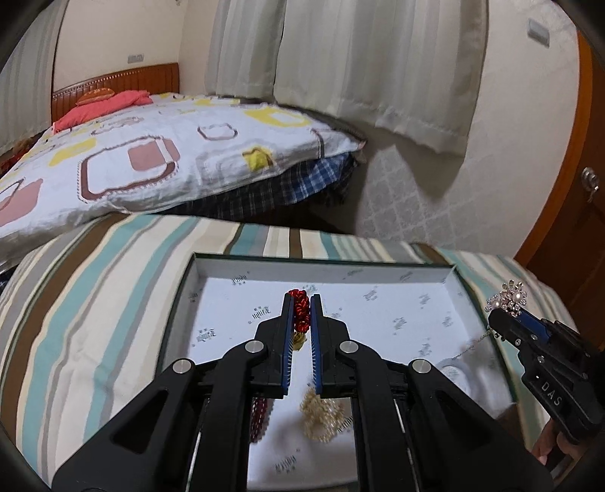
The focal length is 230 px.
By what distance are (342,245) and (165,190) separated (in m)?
0.366

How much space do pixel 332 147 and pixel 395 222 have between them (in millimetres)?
387

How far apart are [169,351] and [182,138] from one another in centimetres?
56.1

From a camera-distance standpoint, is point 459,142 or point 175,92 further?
point 175,92

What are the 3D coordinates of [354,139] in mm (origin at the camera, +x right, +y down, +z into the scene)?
(193, -384, 781)

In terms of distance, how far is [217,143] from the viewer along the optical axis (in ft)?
1.785

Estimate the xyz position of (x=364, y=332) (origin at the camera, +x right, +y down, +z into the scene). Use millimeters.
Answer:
(62, 88, 216)

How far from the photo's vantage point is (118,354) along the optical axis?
145mm

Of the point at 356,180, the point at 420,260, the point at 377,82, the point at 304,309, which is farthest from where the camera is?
the point at 356,180

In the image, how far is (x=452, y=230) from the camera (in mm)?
707

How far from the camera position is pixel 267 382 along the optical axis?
2.37 inches

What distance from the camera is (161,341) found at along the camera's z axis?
0.142 meters

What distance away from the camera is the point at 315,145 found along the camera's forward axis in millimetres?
672

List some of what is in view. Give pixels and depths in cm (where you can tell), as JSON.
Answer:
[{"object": "striped cloth", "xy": [95, 288]}, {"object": "open white box", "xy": [212, 273], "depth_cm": 23.5}]

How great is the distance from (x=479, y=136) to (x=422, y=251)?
51.4cm

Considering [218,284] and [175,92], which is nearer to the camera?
[218,284]

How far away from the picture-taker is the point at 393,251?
0.353 metres

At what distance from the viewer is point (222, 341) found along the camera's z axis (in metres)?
0.186
